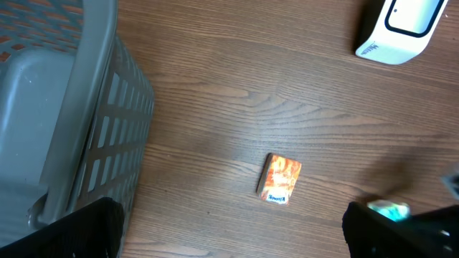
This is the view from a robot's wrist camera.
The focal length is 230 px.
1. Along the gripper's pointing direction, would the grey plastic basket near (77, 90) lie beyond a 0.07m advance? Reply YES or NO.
NO.
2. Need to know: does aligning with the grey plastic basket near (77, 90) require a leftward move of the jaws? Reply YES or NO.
YES.
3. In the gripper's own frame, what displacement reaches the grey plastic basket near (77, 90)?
0.076m left / 0.039m up / 0.041m forward.
